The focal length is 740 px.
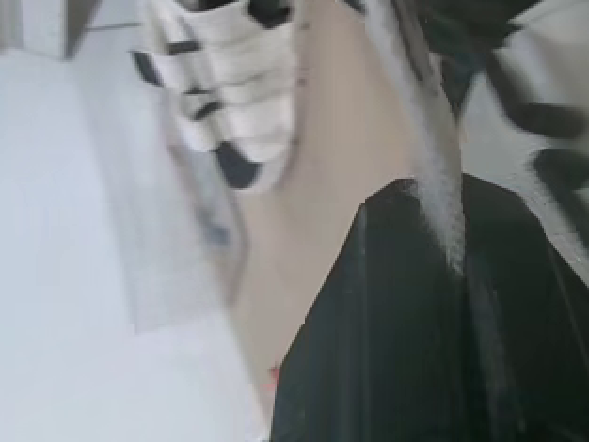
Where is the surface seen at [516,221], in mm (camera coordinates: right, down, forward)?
(22, 0, 72)

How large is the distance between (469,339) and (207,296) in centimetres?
65.1

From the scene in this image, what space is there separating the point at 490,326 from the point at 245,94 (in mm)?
336

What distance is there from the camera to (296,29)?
0.369 meters

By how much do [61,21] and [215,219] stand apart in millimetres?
517

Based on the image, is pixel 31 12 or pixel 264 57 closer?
pixel 31 12

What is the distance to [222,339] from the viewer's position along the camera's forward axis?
2.423 feet

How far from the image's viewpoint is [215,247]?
2.180 ft

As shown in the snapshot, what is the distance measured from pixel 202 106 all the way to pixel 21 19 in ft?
0.852

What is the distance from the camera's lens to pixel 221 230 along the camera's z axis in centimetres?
64.7

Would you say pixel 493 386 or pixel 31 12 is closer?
pixel 493 386

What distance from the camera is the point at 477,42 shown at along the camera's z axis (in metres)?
0.153

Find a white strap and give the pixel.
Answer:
(405, 79)

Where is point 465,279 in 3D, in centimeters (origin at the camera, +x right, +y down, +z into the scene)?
(1.6, 0.5, 6.9)

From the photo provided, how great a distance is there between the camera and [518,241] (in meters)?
0.070

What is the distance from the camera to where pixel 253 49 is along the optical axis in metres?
0.369

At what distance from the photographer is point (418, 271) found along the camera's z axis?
0.069 meters
